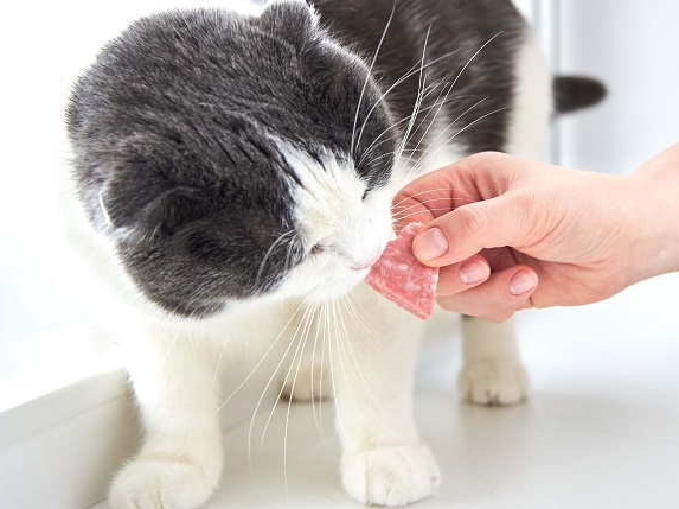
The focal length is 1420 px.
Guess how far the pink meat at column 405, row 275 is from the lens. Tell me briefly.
67.9 cm from the camera.
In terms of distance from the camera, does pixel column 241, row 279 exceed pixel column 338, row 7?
no
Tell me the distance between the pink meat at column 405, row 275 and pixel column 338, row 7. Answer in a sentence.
I'd say 19.0 cm.
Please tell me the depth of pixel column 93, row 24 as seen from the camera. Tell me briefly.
70.2 cm, roughly.
